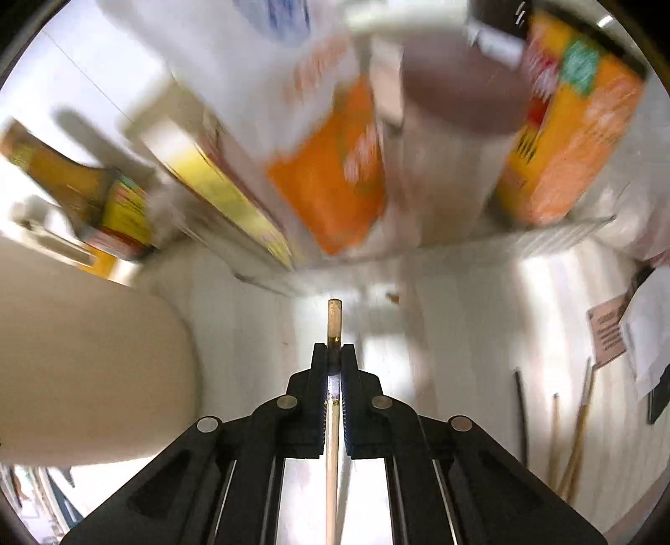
Report the point-to-point distance between point (207, 303) and the pale striped counter located at (461, 336).
Options: 12.2 cm | 17.5 cm
Answer:
17.5 cm
the depth at the pale striped counter located at (461, 336)?
Options: 43.7 cm | 24.5 cm | 13.7 cm
Answer:
13.7 cm
Tell me the distance from the viewpoint to point (395, 437).
Options: 5.7 cm | 22.7 cm | 11.4 cm
Answer:
5.7 cm
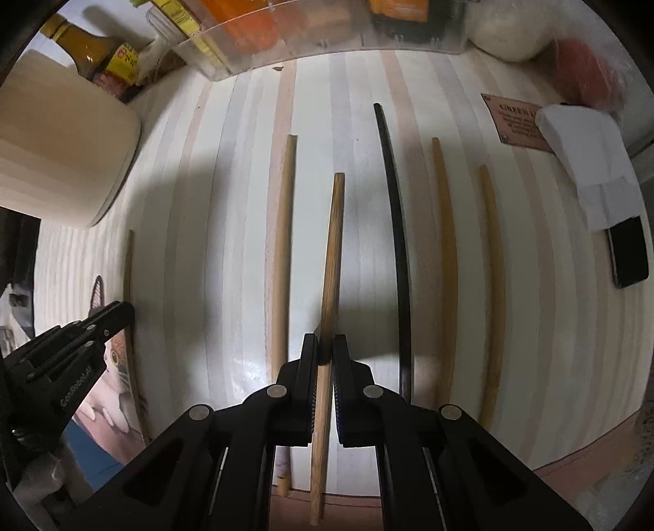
Report the point-to-point distance between point (398, 269) and point (242, 284).
Options: 1.7 cm | 5.2 cm | 8.9 cm | 3.0 cm
Answer:
8.9 cm
the depth at the table located at (531, 327)?
Options: 10.9 cm | 16.6 cm | 25.5 cm
Answer:
10.9 cm
Tell me the distance from the viewpoint to point (535, 272).
Options: 4.3 cm | 2.7 cm | 6.9 cm | 11.0 cm
Answer:
11.0 cm
